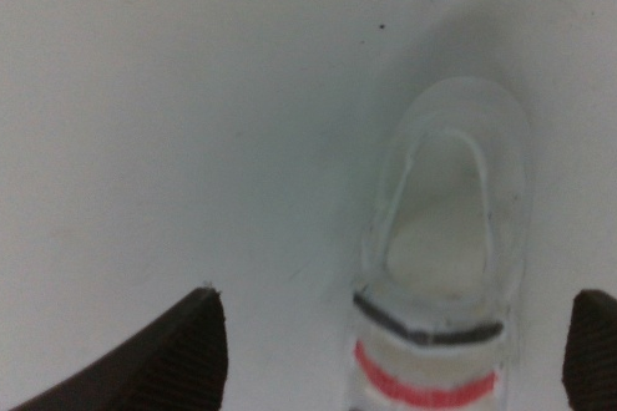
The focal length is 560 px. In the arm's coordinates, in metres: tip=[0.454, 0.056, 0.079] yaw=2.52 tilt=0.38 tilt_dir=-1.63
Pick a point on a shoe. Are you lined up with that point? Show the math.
Shoe: pixel (444, 249)
Spot straight below the gripper: (421, 282)
Gap right in the image ≈ 0.007 m
Gap up in the image ≈ 0.011 m
Image right, in the arm's axes = (cos(yaw), sin(yaw)) = (cos(2.52), sin(2.52)) = (-0.813, 0.582)
Image up, in the arm's axes = (-sin(yaw), cos(yaw)) = (-0.582, -0.813)
Move = gap right × image right + gap up × image up = 0.007 × (-0.813, 0.582) + 0.011 × (-0.582, -0.813) = (-0.012, -0.005) m
Goal = tip + move = (0.454, 0.056) + (-0.012, -0.005) = (0.442, 0.051) m
Length of the move = √((-0.012)² + (-0.005)²) = 0.013 m
Lined up (within 0.02 m)? 0.013 < 0.02, so yes
